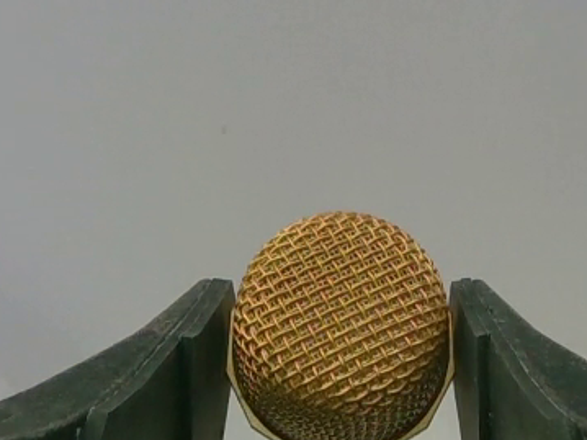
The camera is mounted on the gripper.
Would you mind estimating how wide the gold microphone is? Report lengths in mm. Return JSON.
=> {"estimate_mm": 52}
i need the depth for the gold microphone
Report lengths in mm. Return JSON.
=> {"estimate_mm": 141}
